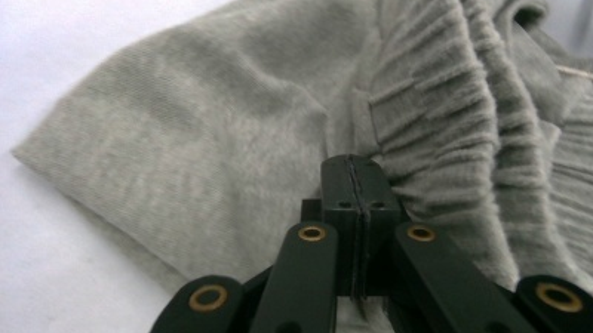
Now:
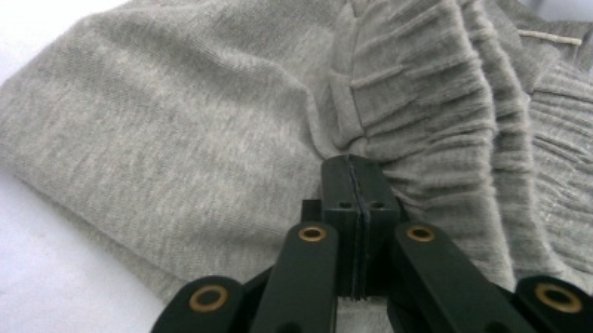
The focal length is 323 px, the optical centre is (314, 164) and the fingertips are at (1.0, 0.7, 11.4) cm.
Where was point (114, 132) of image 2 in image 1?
[160, 150]
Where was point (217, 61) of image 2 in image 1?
[253, 78]
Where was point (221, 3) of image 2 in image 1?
[266, 25]
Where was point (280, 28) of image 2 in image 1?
[316, 51]
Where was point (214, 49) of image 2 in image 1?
[251, 67]
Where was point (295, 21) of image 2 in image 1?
[332, 45]
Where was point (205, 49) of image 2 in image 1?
[244, 66]
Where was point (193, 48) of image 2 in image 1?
[234, 63]
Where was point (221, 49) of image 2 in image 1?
[257, 68]
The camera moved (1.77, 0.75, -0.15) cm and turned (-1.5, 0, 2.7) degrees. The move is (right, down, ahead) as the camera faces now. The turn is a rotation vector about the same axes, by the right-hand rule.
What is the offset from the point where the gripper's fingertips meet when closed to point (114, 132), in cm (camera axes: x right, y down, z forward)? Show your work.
In image 1: (160, 150)
Lens distortion: small
With the camera's turn undone = (160, 150) rotated by (1.5, 0, -2.7) degrees = (159, 149)
Shift in x = 159 - 114 = 45 px
Pixels from centre = 159 - 314 = -155 px
Depth = (focal length × move right - pixels from centre × move ahead) / shift = (323 × 1.77 - (-155) × (-0.15)) / 45 = (571.71 - 23.25) / 45 = 548.46 / 45 = 12.2 cm
Right of the camera = (x - centre x) × depth / focal length = (114 - 314) × 12.2 / 323 = -7.6 cm
Down from the camera = (y - centre y) × depth / focal length = (132 - 164) × 12.2 / 323 = -1.2 cm
Offset = (right, down, depth) - fingertips = (-7.6, -1.2, 12.2) - (1.0, 0.7, 11.4) = (-8.6, -1.9, 0.8) cm
If I closed now, would that point be between the fingertips? no
